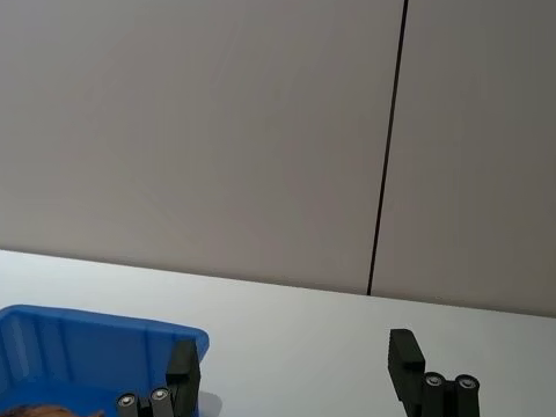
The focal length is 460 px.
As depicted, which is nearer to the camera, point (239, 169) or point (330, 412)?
point (330, 412)

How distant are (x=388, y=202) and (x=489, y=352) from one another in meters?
0.192

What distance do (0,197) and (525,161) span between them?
2.136ft

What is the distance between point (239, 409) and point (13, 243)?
0.443m

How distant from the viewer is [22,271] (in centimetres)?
57.8

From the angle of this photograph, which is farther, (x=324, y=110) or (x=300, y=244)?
(x=300, y=244)

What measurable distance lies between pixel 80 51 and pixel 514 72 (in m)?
0.468

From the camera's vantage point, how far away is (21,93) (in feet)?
1.830

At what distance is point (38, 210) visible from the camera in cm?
61.2

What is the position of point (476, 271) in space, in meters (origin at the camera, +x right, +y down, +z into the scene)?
(0.234, 0.075, 0.532)

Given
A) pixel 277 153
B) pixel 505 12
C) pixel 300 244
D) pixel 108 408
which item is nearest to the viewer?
pixel 108 408

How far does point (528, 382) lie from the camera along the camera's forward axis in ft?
1.382

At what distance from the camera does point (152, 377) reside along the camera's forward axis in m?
0.371

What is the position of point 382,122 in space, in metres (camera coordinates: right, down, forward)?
(0.113, -0.093, 0.495)

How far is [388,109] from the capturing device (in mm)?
490

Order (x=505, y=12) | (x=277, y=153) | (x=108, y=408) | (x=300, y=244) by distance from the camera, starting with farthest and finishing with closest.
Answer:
(x=300, y=244)
(x=277, y=153)
(x=505, y=12)
(x=108, y=408)

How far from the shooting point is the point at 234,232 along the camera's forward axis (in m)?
0.572

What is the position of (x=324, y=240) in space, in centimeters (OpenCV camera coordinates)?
(5.7, 3.9, 55.4)

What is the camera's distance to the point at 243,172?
543mm

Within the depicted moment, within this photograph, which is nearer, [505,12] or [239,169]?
[505,12]

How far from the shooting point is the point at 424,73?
472mm

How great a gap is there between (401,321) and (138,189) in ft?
1.166

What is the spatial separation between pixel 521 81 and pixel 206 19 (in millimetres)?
329
